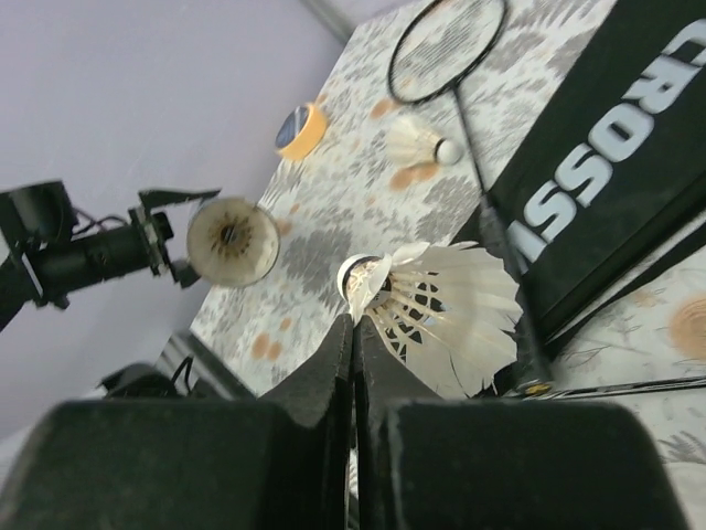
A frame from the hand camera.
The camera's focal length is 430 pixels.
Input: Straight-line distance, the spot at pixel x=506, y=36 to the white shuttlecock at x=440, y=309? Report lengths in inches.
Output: 19.6
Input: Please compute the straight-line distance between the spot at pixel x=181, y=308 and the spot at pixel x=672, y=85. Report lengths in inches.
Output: 32.3
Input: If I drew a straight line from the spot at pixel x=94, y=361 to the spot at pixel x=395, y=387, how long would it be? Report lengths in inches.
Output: 34.0
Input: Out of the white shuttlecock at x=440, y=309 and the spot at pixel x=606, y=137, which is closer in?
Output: white shuttlecock at x=440, y=309
